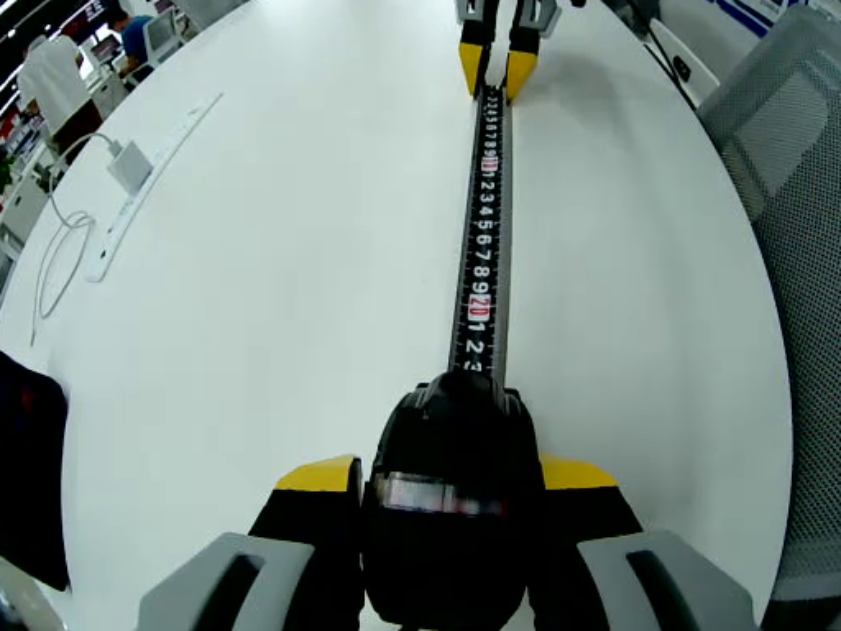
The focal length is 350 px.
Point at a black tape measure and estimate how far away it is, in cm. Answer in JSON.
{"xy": [478, 326], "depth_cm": 17.2}
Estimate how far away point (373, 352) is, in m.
0.17
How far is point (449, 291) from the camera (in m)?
0.18
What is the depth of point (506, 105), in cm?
25.6
